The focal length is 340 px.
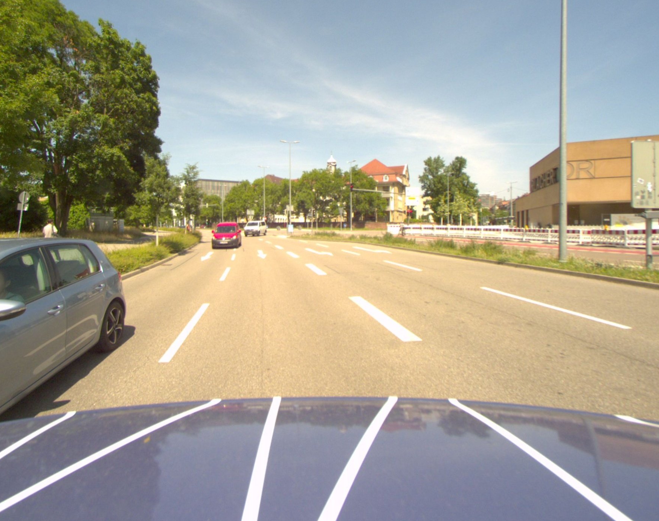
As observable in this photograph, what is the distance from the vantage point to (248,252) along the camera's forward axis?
20474mm

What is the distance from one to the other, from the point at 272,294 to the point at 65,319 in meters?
5.23

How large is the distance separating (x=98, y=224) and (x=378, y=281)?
38669 mm

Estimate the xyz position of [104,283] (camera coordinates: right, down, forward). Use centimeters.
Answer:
(-288, 31, 404)

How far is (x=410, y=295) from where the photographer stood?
819 cm

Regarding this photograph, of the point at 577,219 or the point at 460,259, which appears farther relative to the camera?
the point at 577,219

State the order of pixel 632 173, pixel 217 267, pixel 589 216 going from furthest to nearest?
1. pixel 589 216
2. pixel 217 267
3. pixel 632 173

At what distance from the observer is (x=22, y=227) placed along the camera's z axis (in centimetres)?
2969

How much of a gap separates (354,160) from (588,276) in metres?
53.8

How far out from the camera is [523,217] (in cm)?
4683

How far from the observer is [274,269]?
12696 mm

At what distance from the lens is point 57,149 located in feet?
64.2

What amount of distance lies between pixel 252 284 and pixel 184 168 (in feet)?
72.2

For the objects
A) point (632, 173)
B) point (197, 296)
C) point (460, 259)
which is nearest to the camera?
point (197, 296)

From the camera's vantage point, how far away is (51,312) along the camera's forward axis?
9.60 ft

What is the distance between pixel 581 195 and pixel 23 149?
34.5m

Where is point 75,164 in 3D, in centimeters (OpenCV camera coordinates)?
(-1653, -614, 1949)

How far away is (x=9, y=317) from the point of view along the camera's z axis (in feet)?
9.01

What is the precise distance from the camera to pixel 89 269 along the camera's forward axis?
13.1 ft

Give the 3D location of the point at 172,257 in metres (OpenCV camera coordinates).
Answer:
(-8.02, -0.13, 16.36)

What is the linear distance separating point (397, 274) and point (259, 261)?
21.4ft

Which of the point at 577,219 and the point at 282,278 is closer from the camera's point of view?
the point at 282,278
